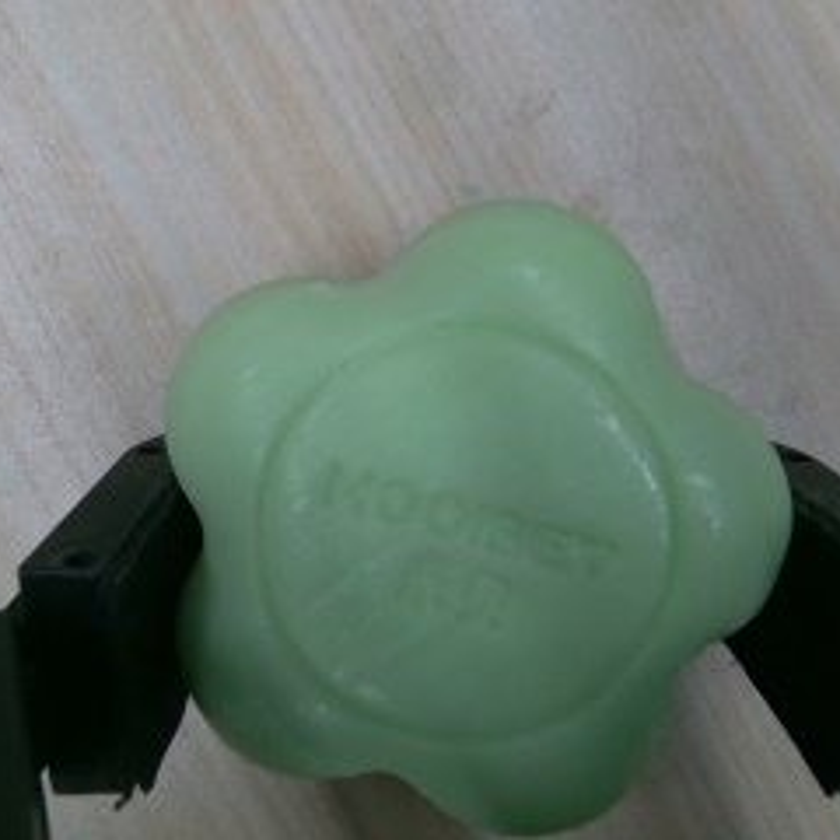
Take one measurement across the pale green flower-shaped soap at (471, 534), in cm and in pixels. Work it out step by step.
Actual span ≈ 6.0 cm
Edges: (182, 641), (756, 430)
Apparent span = √((756 - 182)² + (641 - 430)²) = 612 px
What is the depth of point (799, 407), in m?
0.107
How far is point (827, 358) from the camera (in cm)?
10.7
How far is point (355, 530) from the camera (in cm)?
6.9
